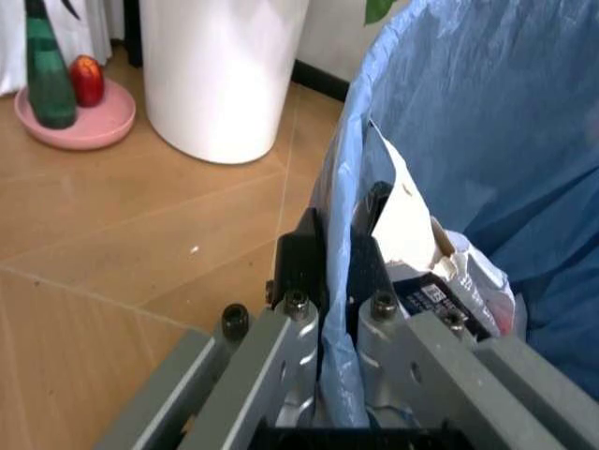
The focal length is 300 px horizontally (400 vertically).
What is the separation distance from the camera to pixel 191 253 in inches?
21.43

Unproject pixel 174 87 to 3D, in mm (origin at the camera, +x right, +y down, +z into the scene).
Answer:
(-253, -213, 611)

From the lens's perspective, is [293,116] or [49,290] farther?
[293,116]

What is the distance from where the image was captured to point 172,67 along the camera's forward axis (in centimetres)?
59.3

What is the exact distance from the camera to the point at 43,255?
18.11 inches

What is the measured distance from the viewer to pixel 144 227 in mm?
541

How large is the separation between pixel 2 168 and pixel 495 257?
74.1cm

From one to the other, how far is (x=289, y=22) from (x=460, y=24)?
0.51 metres

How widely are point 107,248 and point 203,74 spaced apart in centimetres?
29.7

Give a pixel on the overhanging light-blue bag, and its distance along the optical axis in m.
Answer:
(468, 123), 0.185 m

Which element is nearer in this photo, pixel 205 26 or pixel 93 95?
pixel 205 26

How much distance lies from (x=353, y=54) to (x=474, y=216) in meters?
0.94

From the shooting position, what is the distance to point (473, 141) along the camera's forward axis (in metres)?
0.19

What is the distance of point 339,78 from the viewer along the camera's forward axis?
1.09 meters

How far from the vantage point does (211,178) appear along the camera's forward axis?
668 millimetres

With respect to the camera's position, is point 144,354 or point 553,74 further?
point 144,354

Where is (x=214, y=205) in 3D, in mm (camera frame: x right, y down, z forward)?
(-174, -33, 627)

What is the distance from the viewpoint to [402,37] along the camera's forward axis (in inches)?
5.38
